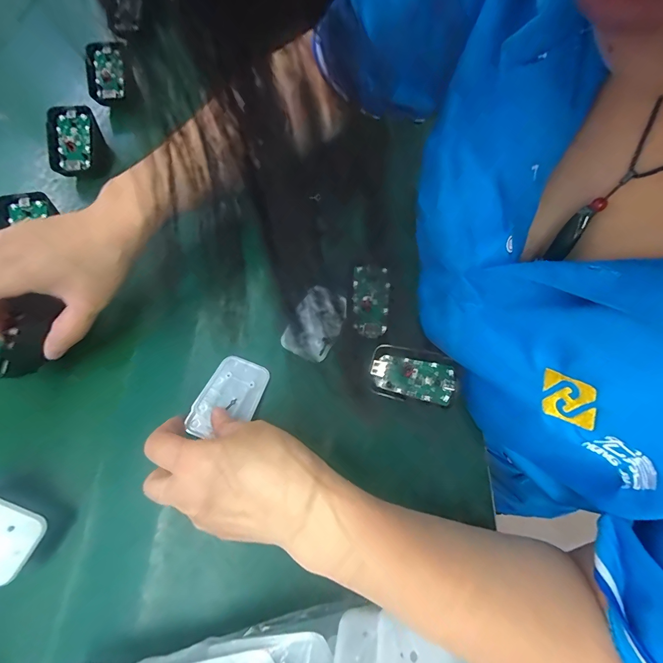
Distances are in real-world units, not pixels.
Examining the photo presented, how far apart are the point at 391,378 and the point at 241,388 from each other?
122 millimetres

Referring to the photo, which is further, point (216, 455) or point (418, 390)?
point (418, 390)

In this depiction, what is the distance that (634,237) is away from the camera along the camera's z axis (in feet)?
0.447

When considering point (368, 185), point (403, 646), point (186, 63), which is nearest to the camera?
point (403, 646)

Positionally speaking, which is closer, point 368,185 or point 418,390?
point 418,390

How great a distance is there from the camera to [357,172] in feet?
1.052

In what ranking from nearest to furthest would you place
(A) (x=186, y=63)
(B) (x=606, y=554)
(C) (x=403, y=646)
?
(B) (x=606, y=554), (C) (x=403, y=646), (A) (x=186, y=63)

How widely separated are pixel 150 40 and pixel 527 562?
2.212 ft

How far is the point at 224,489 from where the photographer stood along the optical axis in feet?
0.582

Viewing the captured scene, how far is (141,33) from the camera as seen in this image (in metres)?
0.438

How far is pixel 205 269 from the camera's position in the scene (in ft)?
1.122

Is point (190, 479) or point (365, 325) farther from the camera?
point (365, 325)

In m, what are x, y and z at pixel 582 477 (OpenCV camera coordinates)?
(0.137, 0.080, 0.183)

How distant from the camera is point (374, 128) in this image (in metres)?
0.301

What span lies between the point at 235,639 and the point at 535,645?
0.541 feet

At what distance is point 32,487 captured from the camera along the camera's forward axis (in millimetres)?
489

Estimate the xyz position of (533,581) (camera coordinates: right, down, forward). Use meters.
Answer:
(0.116, 0.143, 0.193)

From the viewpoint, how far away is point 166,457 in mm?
195

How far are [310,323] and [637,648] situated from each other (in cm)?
26.1

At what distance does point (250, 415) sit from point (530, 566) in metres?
0.206

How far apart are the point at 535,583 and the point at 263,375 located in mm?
224

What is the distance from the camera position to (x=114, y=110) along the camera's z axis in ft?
1.282

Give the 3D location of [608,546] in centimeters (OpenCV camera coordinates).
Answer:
(14.1, 10.9, 17.0)
